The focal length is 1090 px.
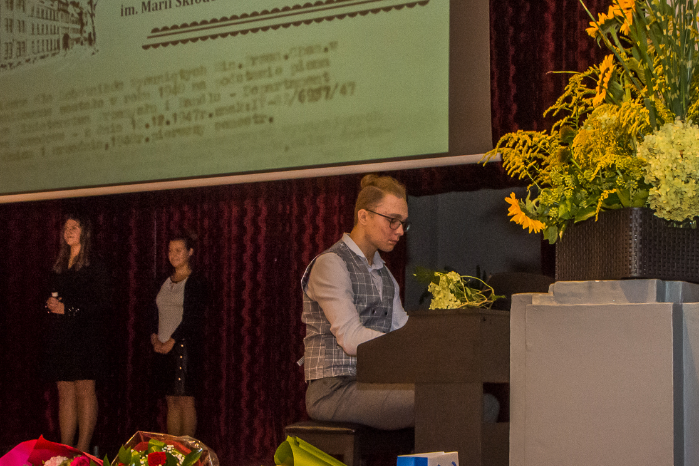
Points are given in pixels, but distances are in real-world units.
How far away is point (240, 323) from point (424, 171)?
140cm

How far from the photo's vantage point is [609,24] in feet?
6.91

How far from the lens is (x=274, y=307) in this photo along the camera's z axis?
248 inches

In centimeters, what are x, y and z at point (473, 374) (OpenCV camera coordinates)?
(26, 30, 234)

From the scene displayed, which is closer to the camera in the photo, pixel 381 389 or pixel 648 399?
pixel 648 399

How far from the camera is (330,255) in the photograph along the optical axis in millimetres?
3606

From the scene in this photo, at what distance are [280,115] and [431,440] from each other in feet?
4.99

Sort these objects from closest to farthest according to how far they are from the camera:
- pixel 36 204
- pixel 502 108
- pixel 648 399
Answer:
pixel 648 399 → pixel 502 108 → pixel 36 204

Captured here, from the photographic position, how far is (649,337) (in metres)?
1.85

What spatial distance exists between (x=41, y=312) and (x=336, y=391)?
3681 mm

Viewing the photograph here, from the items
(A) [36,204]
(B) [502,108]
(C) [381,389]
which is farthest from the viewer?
(A) [36,204]

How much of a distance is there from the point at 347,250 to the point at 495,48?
7.43 feet

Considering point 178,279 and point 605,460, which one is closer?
point 605,460

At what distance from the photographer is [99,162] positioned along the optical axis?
12.9ft

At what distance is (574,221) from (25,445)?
144cm

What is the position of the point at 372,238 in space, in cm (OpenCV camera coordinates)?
(8, 2, 376)

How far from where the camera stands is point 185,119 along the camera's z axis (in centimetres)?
378

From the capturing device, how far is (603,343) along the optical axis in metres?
1.89

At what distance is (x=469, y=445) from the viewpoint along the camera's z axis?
235 centimetres

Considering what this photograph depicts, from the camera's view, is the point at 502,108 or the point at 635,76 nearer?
the point at 635,76

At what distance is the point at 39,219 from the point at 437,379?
189 inches

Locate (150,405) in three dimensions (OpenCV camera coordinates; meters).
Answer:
(-1.17, 1.01, 6.49)

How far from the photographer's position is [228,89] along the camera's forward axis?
372 centimetres
